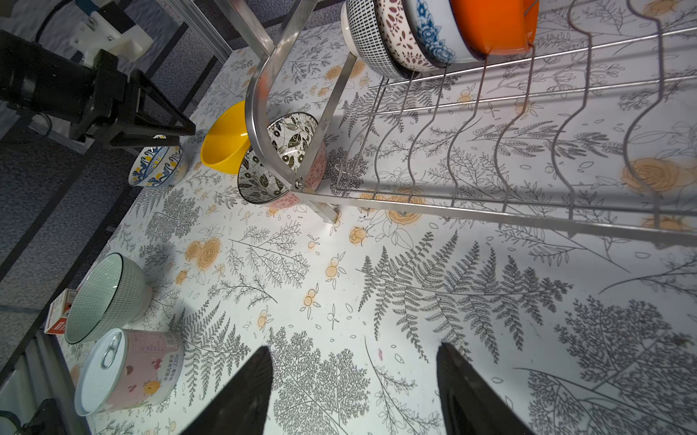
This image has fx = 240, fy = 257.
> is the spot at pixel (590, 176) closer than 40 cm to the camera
yep
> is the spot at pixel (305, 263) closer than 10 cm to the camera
nope
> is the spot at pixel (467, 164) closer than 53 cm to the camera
yep
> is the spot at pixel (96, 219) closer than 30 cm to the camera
nope
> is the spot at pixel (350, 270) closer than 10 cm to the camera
nope
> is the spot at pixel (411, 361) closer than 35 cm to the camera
yep
